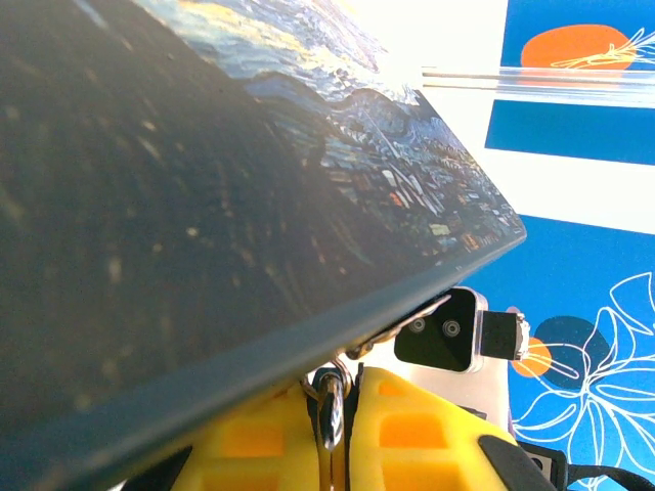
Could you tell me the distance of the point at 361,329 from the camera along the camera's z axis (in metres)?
0.063

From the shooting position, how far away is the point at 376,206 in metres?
0.082

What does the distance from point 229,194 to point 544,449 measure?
184 mm

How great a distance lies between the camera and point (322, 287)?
2.38 inches

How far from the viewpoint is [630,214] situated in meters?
0.633

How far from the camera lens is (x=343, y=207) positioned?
74 millimetres

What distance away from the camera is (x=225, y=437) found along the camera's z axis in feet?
0.209

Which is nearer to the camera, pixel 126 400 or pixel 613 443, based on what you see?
pixel 126 400

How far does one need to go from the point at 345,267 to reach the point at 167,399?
34 millimetres

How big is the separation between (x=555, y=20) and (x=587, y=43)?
0.236 feet

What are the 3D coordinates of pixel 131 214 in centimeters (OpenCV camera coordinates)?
(-2.3, -0.4, 4.7)

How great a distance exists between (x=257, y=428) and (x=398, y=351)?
15.4 centimetres

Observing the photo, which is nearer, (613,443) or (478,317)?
(478,317)

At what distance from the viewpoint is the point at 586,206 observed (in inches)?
25.81

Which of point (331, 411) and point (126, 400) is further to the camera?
point (331, 411)

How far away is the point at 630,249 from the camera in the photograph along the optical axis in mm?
623

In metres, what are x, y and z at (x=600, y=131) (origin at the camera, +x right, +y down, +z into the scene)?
(0.459, -0.192, 0.672)
